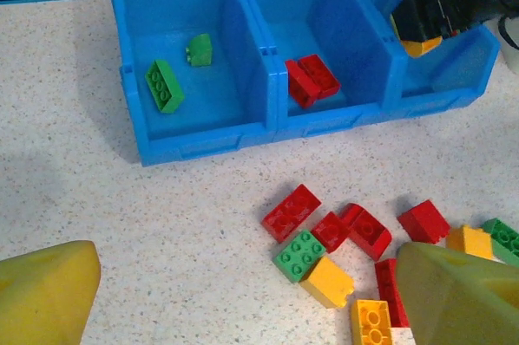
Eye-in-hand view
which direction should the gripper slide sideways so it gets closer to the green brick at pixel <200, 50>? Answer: left
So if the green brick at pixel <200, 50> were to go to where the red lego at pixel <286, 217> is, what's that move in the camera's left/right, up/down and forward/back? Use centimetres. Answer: 10.6 right, 20.6 down, 9.0 back
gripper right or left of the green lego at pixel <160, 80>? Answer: right
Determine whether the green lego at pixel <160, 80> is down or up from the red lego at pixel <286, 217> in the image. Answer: up
